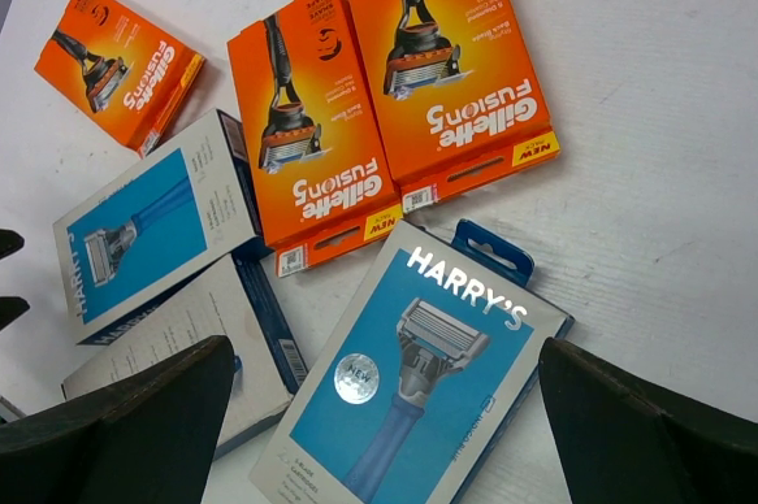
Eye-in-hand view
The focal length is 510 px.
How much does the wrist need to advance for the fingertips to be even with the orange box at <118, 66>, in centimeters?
34.4 cm

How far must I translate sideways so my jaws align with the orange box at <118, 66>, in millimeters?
left 231 mm

